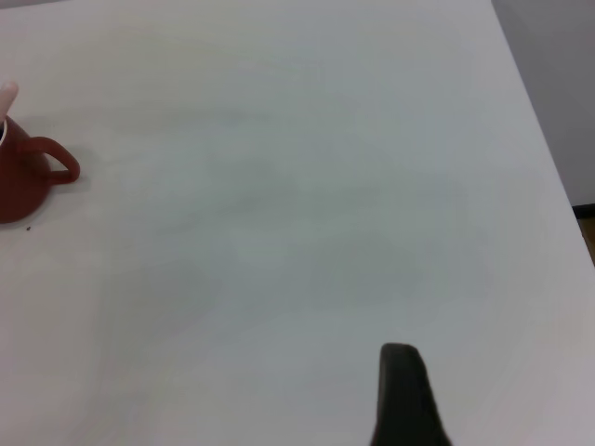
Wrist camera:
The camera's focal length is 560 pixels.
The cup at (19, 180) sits 538 mm from the camera.
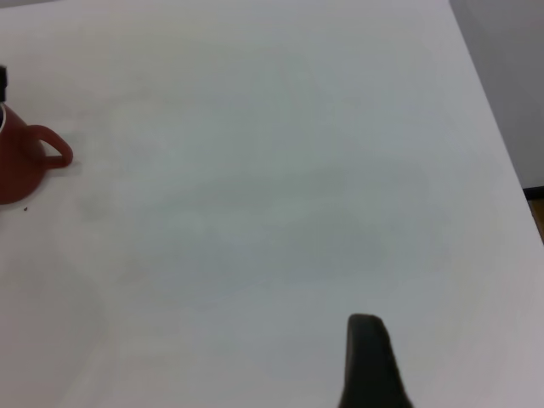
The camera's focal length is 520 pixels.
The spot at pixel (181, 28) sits 691 mm from the camera.
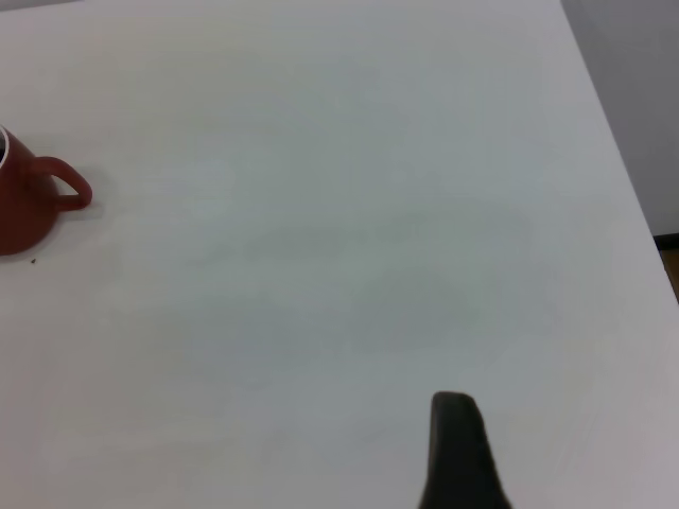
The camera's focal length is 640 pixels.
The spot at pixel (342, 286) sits 539 mm from the camera.
